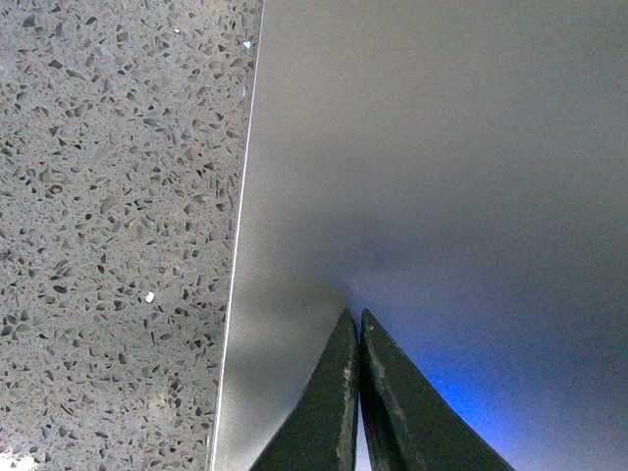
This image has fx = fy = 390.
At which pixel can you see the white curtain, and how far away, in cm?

I can't answer that: there isn't a white curtain in the photo.

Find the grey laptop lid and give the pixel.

column 442, row 147

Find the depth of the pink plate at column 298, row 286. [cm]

I can't see the pink plate here.

